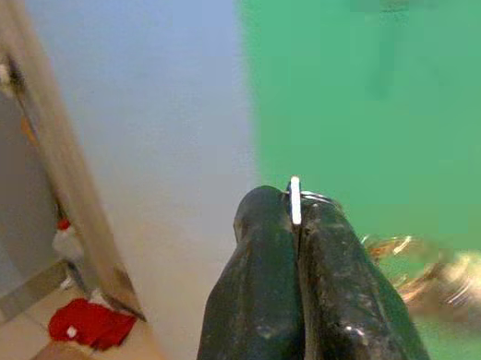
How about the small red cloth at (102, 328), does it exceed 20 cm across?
no
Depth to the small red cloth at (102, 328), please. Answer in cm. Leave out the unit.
104.3
